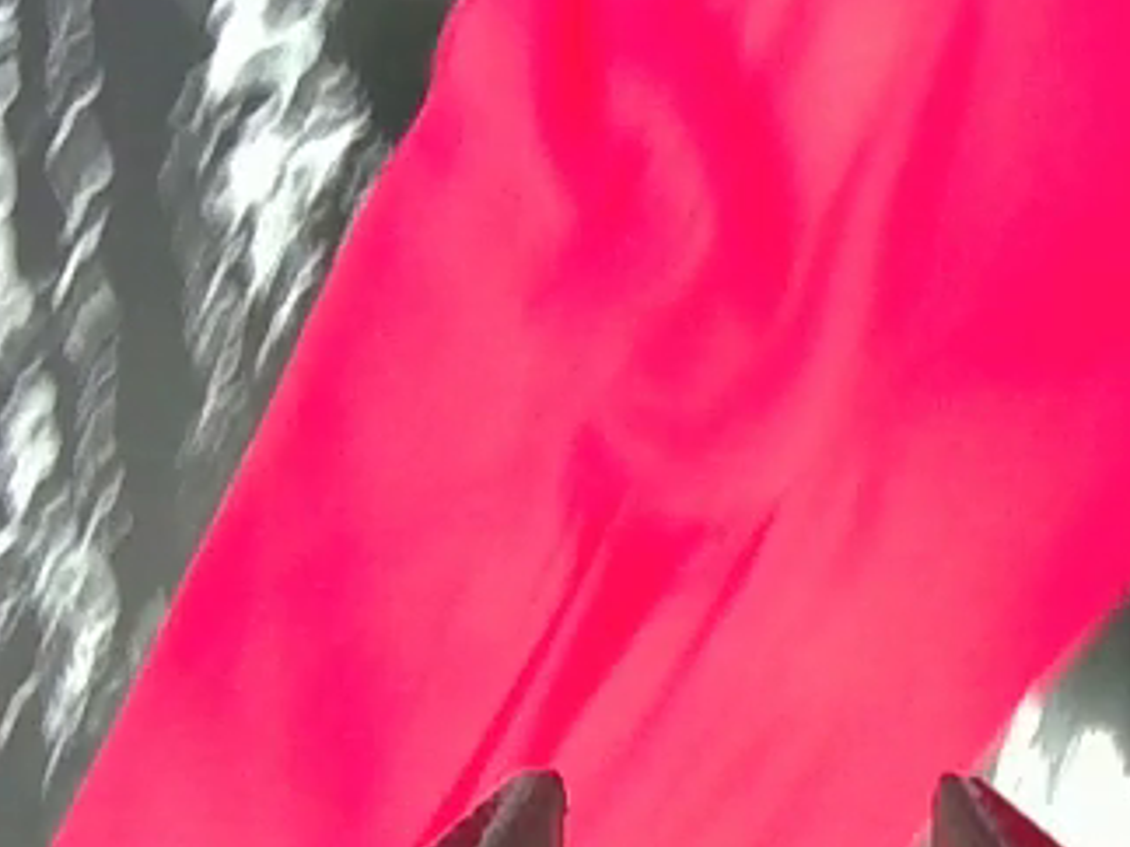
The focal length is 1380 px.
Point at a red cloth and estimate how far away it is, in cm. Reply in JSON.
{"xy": [911, 155], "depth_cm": 32.0}
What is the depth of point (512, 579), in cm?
36.8
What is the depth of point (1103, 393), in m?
0.32
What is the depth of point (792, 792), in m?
0.36
